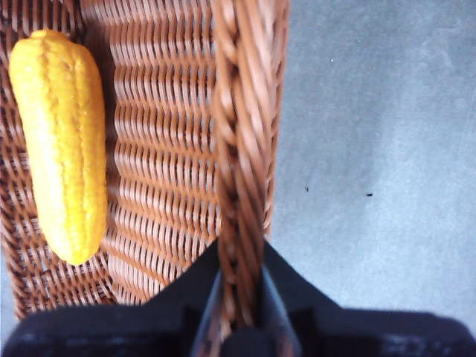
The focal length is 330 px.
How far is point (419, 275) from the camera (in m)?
0.294
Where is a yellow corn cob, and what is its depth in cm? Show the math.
Position in the image: (53, 72)
Opposite edges: (45, 30), (91, 255)
Span in the image = sqrt((91 - 45)**2 + (255 - 30)**2) = 230 px
True span ~ 13.3 cm
Distance from the camera = focal length * true span / span in the image = 330 * 13.3 / 230 = 19.1 cm
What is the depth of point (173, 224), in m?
0.191
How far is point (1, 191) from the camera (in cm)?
21.6
